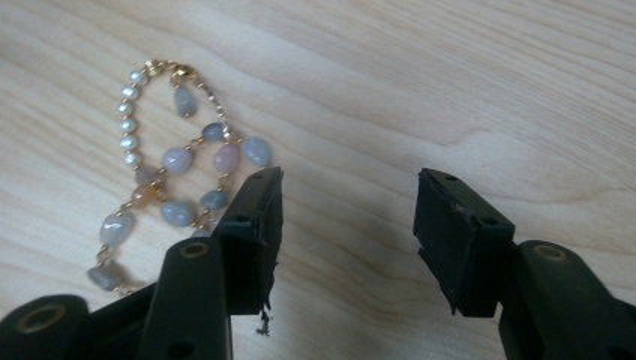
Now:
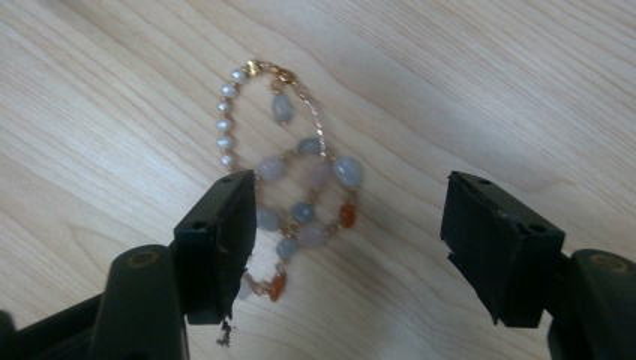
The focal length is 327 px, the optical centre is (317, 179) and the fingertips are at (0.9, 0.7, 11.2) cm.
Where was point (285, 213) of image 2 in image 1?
[194, 205]
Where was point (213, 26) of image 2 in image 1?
[112, 37]
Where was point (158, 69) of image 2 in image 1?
[59, 85]
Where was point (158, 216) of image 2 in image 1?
[63, 232]
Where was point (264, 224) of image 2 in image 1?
[177, 219]
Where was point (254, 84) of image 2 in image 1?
[156, 84]
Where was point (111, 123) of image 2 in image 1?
[11, 143]
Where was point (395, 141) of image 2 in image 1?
[301, 116]
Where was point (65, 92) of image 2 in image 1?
out of view
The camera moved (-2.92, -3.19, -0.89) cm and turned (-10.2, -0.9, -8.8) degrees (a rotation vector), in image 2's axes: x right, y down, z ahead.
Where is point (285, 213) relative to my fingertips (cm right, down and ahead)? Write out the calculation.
Match in image 1: (194, 205)
Lens distortion: small
With the camera's turn undone = (194, 205) rotated by (10.2, 0.9, 8.8) degrees = (201, 128)
Parallax in y = 128 - 213 = -85 px
Pixels from centre = 128 - 179 = -51 px
Depth = (focal length × move down - pixels from centre × move ahead) / parallax = (327 × (-3.19) - (-51) × (-0.89)) / (-85) = (-1043.13 - 45.39) / (-85) = -1088.52 / (-85) = 12.8 cm
Right of the camera = (x - centre x) × depth / focal length = (285 - 317) × 12.8 / 327 = -1.3 cm
Down from the camera = (y - centre y) × depth / focal length = (213 - 179) × 12.8 / 327 = 1.3 cm
Offset = (right, down, depth) - fingertips = (-1.3, 1.3, 12.8) - (0.9, 0.7, 11.2) = (-2.2, 0.6, 1.6) cm
Would the fingertips close on that exact spot? maybe
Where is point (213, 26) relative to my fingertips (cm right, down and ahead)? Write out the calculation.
Match in image 1: (112, 37)
Lens distortion: small
With the camera's turn undone = (112, 37) rotated by (10.2, 0.9, 8.8) degrees = (128, -71)
Parallax in y = -71 - 26 = -97 px
Pixels from centre = -71 - 179 = -250 px
Depth = (focal length × move down - pixels from centre × move ahead) / parallax = (327 × (-3.19) - (-250) × (-0.89)) / (-97) = (-1043.13 - 222.5) / (-97) = -1265.63 / (-97) = 13.0 cm
Right of the camera = (x - centre x) × depth / focal length = (213 - 317) × 13.0 / 327 = -4.1 cm
Down from the camera = (y - centre y) × depth / focal length = (26 - 179) × 13.0 / 327 = -6.1 cm
Offset = (right, down, depth) - fingertips = (-4.1, -6.1, 13.0) - (0.9, 0.7, 11.2) = (-5.0, -6.8, 1.8) cm
Would the fingertips close on that exact spot? no
